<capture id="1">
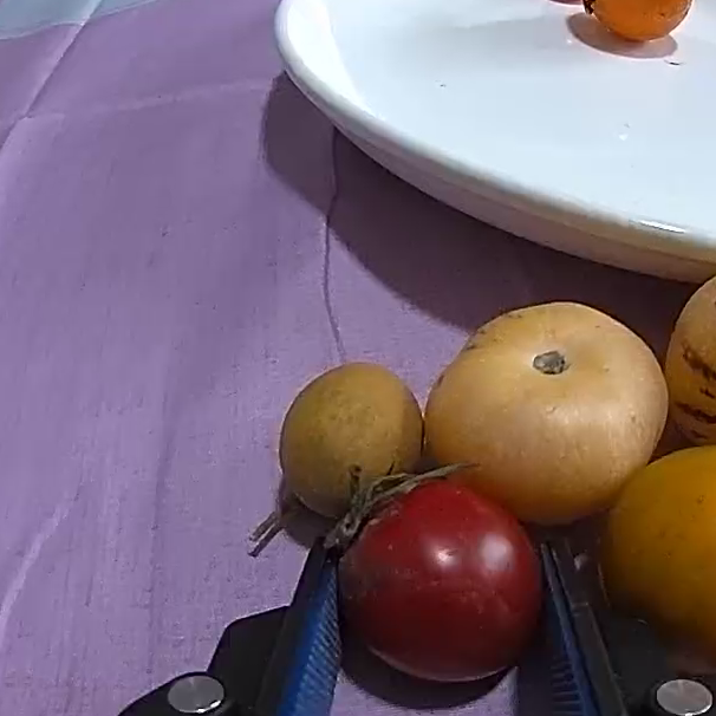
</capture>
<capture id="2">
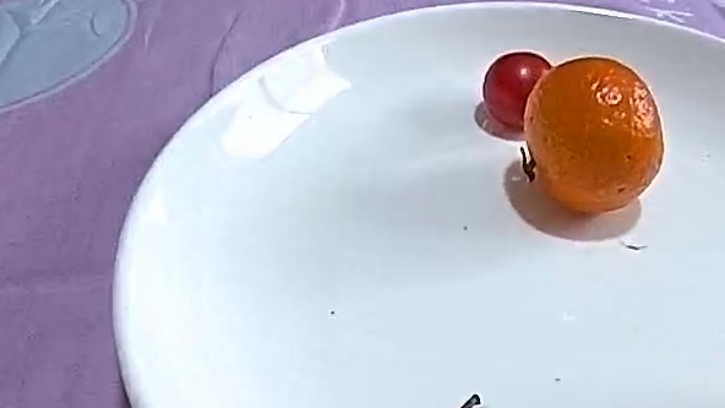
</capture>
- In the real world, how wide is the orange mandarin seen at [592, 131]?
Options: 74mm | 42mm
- 42mm
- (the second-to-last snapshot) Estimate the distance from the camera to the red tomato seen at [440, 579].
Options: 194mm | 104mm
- 104mm
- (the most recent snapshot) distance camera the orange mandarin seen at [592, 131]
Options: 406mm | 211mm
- 211mm
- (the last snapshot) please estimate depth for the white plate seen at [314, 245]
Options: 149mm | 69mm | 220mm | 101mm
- 220mm
